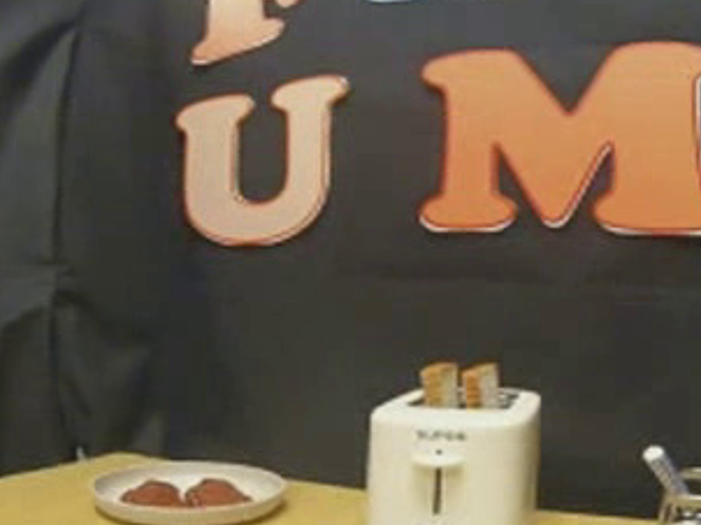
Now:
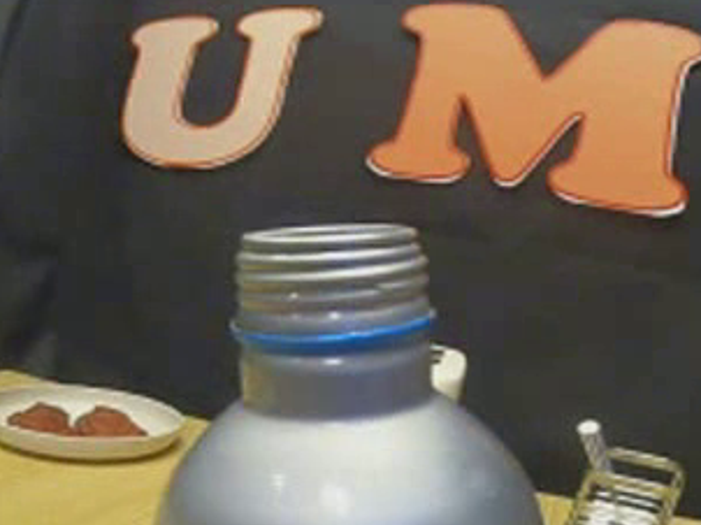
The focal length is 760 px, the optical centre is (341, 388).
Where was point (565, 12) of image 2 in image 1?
[572, 45]
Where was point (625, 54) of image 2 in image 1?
[638, 78]
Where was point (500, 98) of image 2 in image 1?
[531, 139]
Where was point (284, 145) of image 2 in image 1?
[340, 211]
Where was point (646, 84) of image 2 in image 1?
[665, 105]
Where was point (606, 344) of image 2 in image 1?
[681, 369]
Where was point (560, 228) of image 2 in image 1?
[615, 261]
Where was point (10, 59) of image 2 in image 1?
[71, 160]
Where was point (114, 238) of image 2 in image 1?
[202, 319]
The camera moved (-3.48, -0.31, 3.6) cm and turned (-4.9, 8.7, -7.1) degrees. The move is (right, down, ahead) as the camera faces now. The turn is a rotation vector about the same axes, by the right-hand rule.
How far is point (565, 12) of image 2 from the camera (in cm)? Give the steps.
In image 1: (572, 45)
Lens distortion: too large to triangulate
Depth by eye ≈ 78.9 cm
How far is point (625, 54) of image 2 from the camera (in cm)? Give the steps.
In image 1: (638, 78)
Lens distortion: too large to triangulate
Depth by eye ≈ 77.4 cm
